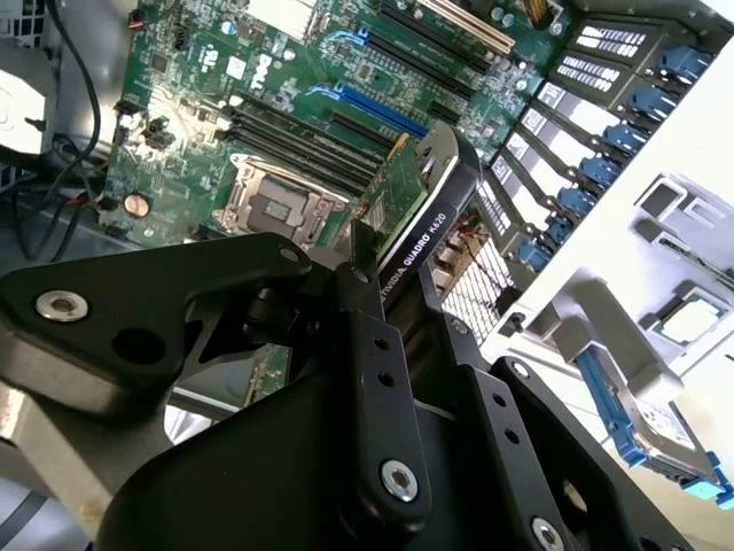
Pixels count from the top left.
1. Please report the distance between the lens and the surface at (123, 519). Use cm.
About 5.0 cm from the camera.
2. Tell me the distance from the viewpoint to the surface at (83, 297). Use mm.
The surface at (83, 297) sits about 68 mm away.
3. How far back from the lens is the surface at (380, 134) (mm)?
It's 361 mm away.
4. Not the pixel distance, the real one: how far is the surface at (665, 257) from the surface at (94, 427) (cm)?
That's roughly 49.6 cm.
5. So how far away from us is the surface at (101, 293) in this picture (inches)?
Depth: 2.8 in.
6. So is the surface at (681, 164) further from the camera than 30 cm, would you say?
yep
